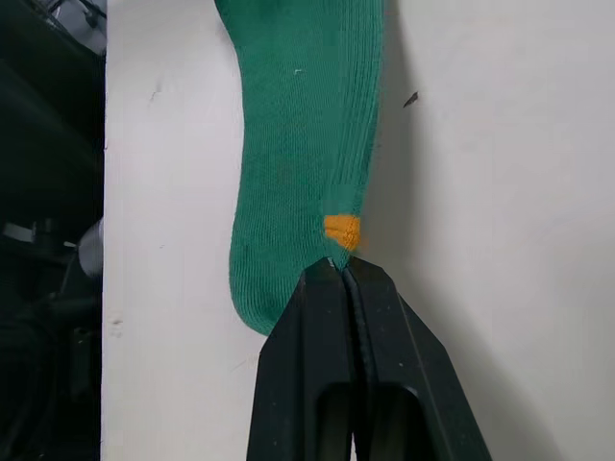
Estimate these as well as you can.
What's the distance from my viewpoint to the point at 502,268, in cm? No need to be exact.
10 cm or so.

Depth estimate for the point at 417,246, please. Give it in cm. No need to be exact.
The point at 417,246 sits about 11 cm away.

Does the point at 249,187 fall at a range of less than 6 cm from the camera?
no

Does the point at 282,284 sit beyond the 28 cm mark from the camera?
no

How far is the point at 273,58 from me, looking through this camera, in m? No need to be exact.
That's 0.15 m.

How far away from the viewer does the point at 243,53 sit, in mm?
Maybe 169 mm.

